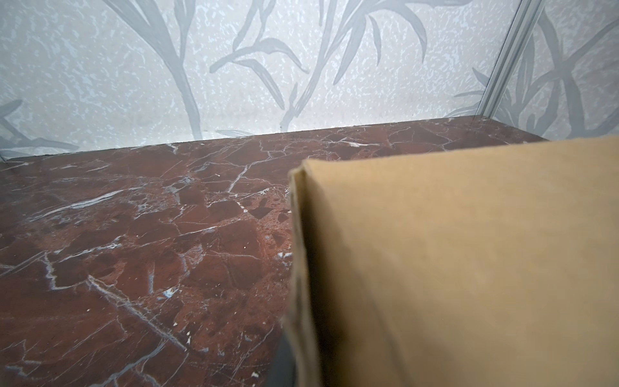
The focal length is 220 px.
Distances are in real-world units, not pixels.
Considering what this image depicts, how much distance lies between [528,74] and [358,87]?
1.436ft

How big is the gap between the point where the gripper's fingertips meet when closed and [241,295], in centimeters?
13.1

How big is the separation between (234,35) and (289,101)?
0.530ft

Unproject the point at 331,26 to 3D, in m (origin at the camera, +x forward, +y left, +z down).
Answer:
(0.470, -0.050, -0.335)

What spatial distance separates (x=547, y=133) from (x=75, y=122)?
42.21 inches

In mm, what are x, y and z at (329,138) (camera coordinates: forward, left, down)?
(490, -48, -112)

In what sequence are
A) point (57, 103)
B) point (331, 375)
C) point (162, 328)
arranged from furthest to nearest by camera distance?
point (57, 103) > point (162, 328) > point (331, 375)

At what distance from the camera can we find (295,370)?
6.2 cm

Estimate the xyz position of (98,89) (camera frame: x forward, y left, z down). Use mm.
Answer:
(428, 413, -190)

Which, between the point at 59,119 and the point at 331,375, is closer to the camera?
the point at 331,375

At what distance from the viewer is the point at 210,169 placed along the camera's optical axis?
0.385 meters

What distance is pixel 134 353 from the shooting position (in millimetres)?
167

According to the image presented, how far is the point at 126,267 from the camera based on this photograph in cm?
22.7

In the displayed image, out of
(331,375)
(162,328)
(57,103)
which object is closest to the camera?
(331,375)

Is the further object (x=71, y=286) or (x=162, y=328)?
(x=71, y=286)

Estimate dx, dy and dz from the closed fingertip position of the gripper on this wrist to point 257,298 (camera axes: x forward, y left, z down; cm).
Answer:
(10.6, 4.7, 4.2)

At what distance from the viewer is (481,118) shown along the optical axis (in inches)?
23.79

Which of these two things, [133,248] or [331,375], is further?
[133,248]

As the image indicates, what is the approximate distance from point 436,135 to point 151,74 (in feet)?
2.048

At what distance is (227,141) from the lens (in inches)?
18.77

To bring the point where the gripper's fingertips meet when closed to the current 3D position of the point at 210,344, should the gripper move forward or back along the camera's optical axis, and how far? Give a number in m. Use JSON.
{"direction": "forward", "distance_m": 0.076}

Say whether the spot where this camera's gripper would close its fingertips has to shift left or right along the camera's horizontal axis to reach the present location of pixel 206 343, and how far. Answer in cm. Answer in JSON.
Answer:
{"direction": "left", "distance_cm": 8.1}

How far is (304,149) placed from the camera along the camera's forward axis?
0.447 meters

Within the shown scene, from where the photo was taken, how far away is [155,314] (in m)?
0.189

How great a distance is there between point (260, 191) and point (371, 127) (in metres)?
0.350

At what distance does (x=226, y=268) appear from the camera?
226mm

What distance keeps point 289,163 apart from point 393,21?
40.0 cm
